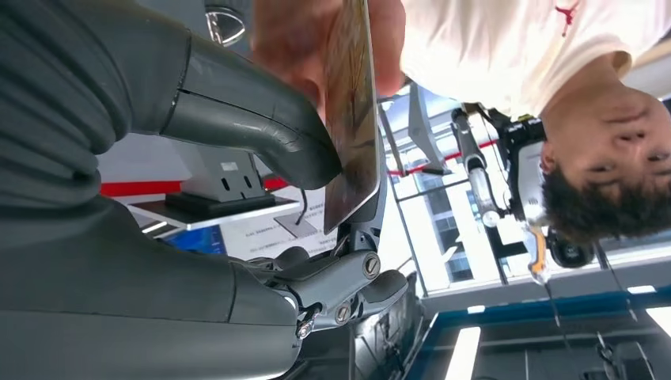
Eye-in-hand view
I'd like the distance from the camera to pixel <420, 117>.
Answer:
It's roughly 3.61 metres from the lens.
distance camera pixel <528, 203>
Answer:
Pixel <528, 203> sits about 1.59 metres away.
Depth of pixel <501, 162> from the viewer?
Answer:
I'd say 1.77 metres.
